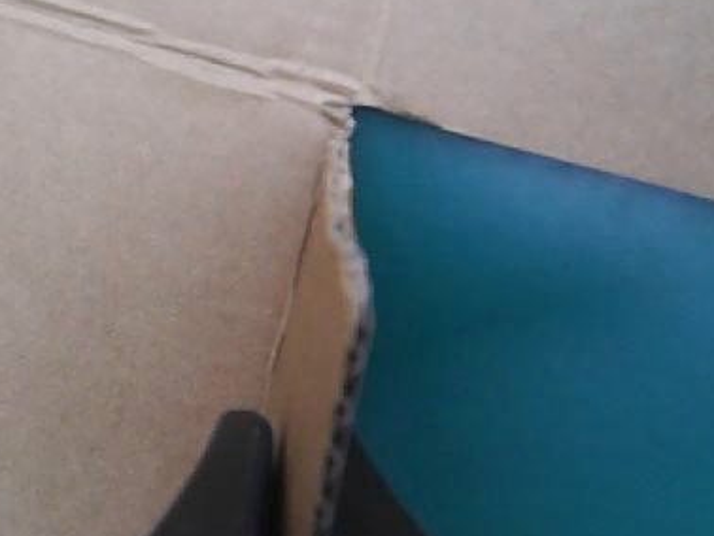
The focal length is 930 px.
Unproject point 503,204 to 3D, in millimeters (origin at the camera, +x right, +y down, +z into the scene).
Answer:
(24, -10, 156)

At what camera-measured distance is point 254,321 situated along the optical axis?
16.1cm

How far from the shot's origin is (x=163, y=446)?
0.166 metres

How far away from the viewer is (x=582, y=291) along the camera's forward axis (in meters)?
0.160

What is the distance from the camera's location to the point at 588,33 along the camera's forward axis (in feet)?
0.494

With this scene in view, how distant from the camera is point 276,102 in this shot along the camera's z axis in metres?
0.153

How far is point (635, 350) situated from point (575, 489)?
1.05 inches

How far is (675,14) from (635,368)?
0.190 ft

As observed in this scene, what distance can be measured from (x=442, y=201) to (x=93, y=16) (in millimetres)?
65

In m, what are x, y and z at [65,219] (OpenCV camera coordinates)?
(-0.050, -0.008, 0.156)

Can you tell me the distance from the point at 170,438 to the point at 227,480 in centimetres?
7.1

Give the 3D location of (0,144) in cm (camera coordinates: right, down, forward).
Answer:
(-6.0, -2.1, 15.4)

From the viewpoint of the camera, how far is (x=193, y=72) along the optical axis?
0.496 feet

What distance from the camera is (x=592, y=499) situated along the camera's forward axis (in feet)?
0.552

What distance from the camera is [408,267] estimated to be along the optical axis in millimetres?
158

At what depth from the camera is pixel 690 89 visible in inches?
6.02

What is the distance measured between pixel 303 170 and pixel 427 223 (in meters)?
0.023
